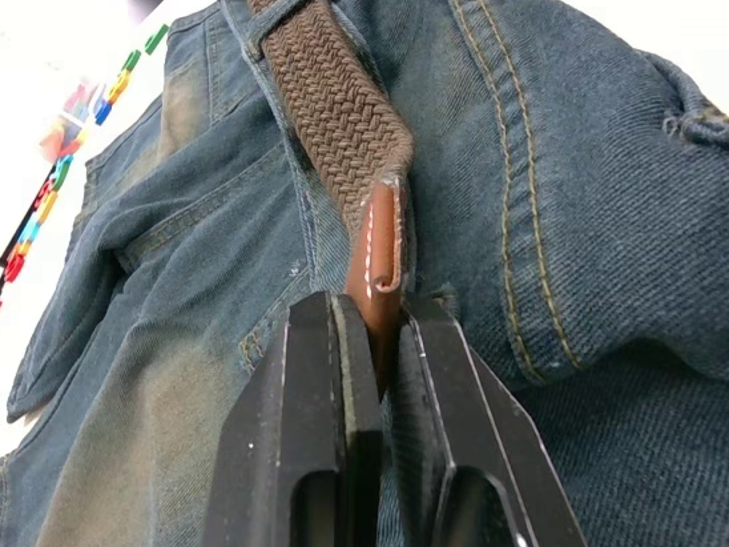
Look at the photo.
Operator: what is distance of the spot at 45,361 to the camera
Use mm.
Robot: Approx. 311 mm
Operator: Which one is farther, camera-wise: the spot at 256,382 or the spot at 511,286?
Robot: The spot at 511,286
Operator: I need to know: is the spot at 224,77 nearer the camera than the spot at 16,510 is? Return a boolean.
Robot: False
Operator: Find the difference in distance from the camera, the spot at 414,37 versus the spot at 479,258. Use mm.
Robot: Approx. 68 mm
